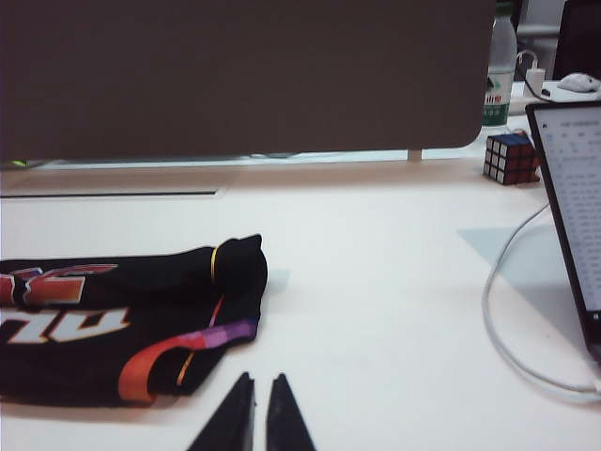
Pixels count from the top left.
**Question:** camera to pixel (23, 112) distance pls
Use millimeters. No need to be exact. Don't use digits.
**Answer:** Seven hundred fifty-one millimetres

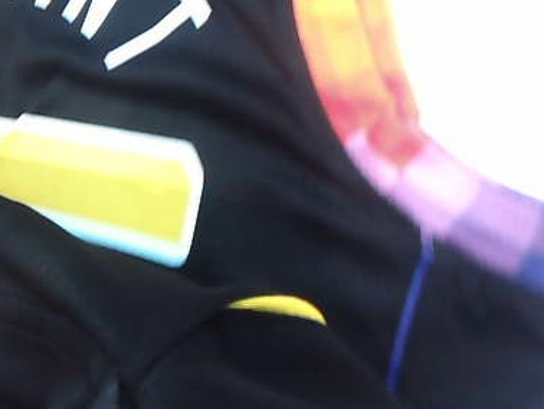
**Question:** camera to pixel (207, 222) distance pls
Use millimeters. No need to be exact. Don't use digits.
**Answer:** Two hundred seventeen millimetres

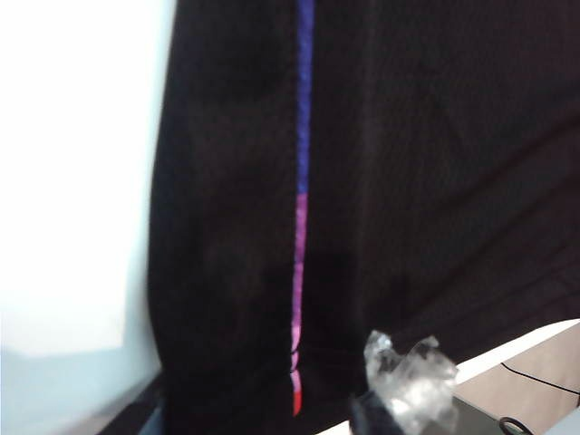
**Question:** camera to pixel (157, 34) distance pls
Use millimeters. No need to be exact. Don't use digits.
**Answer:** Seventy-nine millimetres

